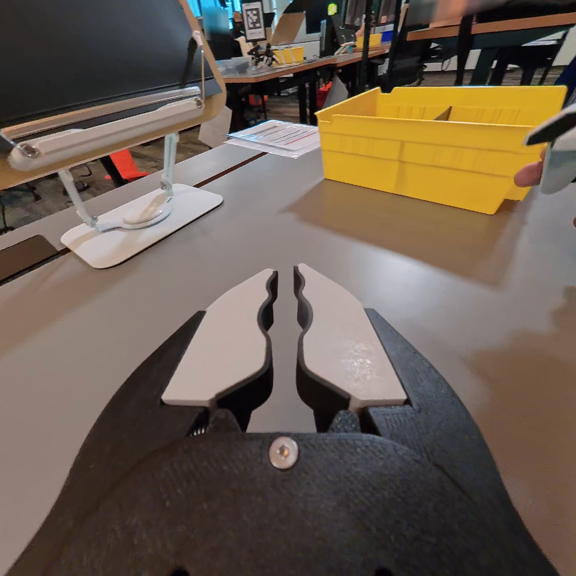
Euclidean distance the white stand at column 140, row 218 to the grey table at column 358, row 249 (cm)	33.7
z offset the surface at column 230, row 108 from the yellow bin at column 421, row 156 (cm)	194.5
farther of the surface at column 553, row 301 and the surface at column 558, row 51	surface at column 558, row 51
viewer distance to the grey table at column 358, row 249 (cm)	29.7
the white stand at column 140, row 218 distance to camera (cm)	38.2
